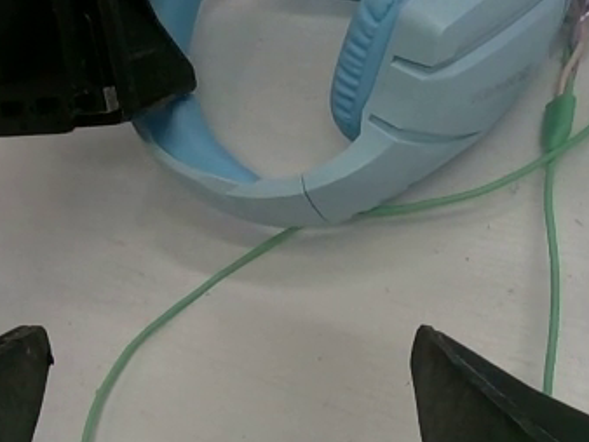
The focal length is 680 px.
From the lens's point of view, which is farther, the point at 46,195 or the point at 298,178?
the point at 46,195

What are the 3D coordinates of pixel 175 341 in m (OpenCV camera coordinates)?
(-0.058, 0.059, 0.326)

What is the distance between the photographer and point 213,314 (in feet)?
1.072

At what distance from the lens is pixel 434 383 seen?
0.136m

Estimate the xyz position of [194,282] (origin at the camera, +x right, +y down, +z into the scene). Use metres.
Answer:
(-0.050, 0.031, 0.336)

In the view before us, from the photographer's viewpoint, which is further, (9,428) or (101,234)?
(101,234)

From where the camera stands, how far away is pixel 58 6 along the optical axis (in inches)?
10.02

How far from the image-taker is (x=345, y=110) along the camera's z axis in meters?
0.286

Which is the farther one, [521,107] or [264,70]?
[264,70]

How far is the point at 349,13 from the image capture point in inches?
14.87

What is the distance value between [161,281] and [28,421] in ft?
0.675

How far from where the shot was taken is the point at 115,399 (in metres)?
0.321

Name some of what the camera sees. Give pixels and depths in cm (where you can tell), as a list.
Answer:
- headphones (431,0): 25.4 cm
- cord (119,368)

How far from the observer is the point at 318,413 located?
0.973ft

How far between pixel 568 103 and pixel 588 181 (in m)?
0.037

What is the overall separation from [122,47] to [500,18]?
14.5 cm

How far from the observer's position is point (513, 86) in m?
0.291

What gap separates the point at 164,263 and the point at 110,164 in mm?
72
